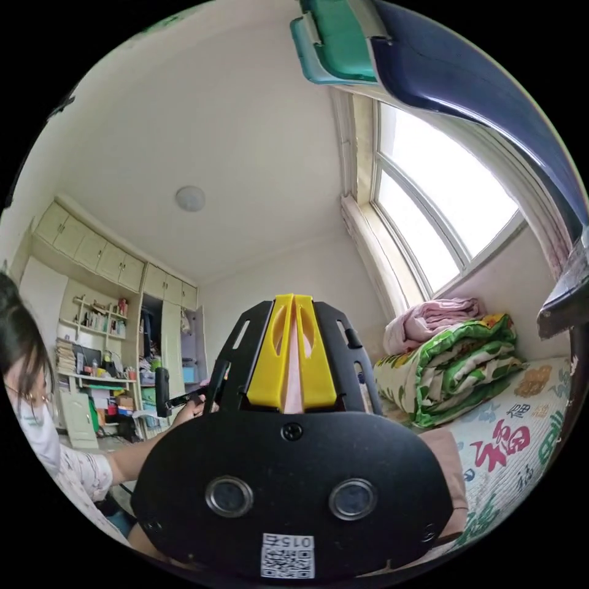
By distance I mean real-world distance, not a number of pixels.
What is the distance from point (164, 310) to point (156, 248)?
1.629 meters

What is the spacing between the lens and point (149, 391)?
9.437 feet

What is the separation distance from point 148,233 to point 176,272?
1578 mm

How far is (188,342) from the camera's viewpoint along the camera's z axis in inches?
181.98

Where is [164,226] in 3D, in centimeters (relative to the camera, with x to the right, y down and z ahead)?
(-290.5, -166.7, 312.3)

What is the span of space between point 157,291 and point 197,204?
2.514 meters

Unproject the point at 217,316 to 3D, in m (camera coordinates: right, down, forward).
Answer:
(-2.212, 0.487, 4.909)

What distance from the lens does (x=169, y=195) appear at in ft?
8.385

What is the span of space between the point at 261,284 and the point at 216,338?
2064 millimetres

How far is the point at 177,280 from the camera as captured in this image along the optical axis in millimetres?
4571

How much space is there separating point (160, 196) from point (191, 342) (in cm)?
404.6

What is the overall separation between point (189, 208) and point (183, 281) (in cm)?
256.6

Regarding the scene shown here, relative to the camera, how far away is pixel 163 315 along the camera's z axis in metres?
3.840

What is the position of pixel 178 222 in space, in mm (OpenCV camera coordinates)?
(-2532, -1731, 3174)

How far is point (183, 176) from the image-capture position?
7.675 feet

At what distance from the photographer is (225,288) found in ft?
16.917

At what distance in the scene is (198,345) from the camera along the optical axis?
4.692 meters

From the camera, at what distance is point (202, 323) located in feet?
16.082
